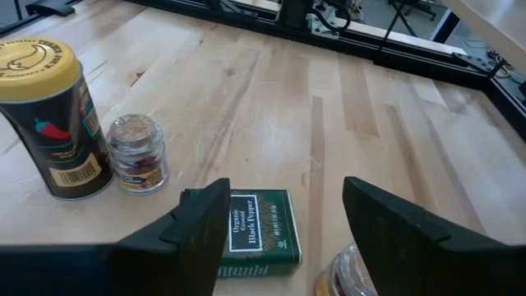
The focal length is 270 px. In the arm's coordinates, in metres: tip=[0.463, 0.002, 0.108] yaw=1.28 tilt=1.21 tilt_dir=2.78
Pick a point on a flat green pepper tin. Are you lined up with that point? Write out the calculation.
Flat green pepper tin: at (256, 234)
Where the gripper would land if lowered straight down: (248, 291)
Error right in the image ≈ -0.001 m
Error up in the image ≈ 0.024 m
Image right, in the arm's axes = (cos(yaw), sin(yaw)) = (cos(1.28), sin(1.28)) = (0.287, 0.958)
Image up, in the arm's axes = (-sin(yaw), cos(yaw)) = (-0.958, 0.287)
Move = error right · image right + error up · image up = -0.001 · (0.287, 0.958) + 0.024 · (-0.958, 0.287) = (-0.023, 0.006) m
Goal = tip + move = (0.463, 0.002) + (-0.023, 0.006) = (0.440, 0.008) m
Length of the move = √((-0.023)² + 0.006²) = 0.024 m
Lined up (within 0.02 m)? 0.024 ≥ 0.02, so no
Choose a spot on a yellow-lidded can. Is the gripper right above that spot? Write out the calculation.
Yellow-lidded can: at (49, 123)
Where the gripper would land if lowered straight down: (248, 291)
Error right in the image ≈ -0.132 m
Error up in the image ≈ 0.053 m
Image right, in the arm's axes = (cos(yaw), sin(yaw)) = (cos(1.28), sin(1.28)) = (0.287, 0.958)
Image up, in the arm's axes = (-sin(yaw), cos(yaw)) = (-0.958, 0.287)
Move = error right · image right + error up · image up = -0.132 · (0.287, 0.958) + 0.053 · (-0.958, 0.287) = (-0.089, -0.111) m
Goal = tip + move = (0.463, 0.002) + (-0.089, -0.111) = (0.374, -0.109) m
Length of the move = √((-0.089)² + (-0.111)²) = 0.142 m
Lined up (within 0.02 m)? 0.142 ≥ 0.02, so no
